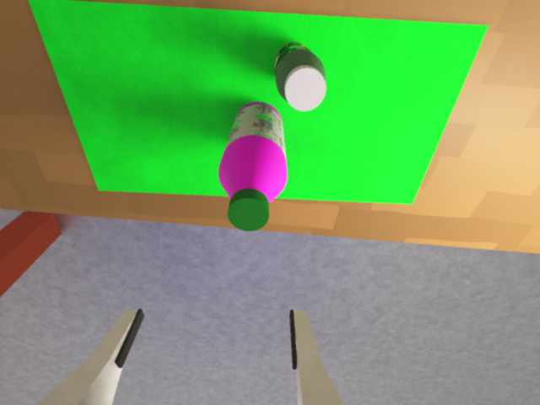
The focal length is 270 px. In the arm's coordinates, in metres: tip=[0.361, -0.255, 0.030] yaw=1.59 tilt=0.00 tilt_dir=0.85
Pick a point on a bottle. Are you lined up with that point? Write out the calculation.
Bottle: at (253, 165)
Where the gripper would land: (237, 200)
Gap right in the image ~ 0.009 m
Gap up in the image ~ 0.008 m
Image right, in the arm's axes = (cos(yaw), sin(yaw)) = (cos(1.59), sin(1.59)) = (-0.019, 1.000)
Image up, in the arm's axes = (-sin(yaw), cos(yaw)) = (-1.000, -0.019)
Move = gap right * image right + gap up * image up = 0.009 * (-0.019, 1.000) + 0.008 * (-1.000, -0.019) = (-0.008, 0.009) m
Target = tip + move = (0.361, -0.255) + (-0.008, 0.009) = (0.353, -0.246) m
Distance to move = sqrt((-0.008)**2 + 0.009**2) = 0.012 m
Lined up (within 0.02 m)? 0.012 < 0.02, so yes
